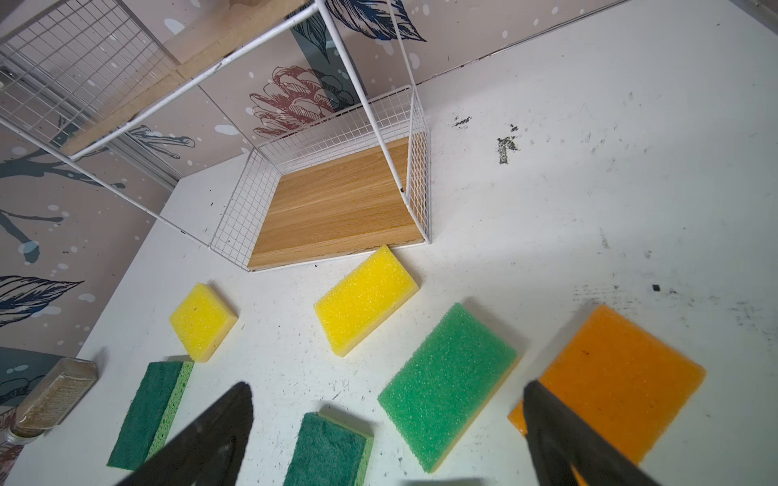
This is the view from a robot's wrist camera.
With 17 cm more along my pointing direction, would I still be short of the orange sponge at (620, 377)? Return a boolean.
False
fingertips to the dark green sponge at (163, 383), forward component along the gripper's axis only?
19.3 cm
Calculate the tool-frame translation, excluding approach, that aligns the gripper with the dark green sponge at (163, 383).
Left 30.6 cm, then down 24.8 cm
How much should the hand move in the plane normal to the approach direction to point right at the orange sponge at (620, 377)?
Right 17.0 cm, then down 8.5 cm
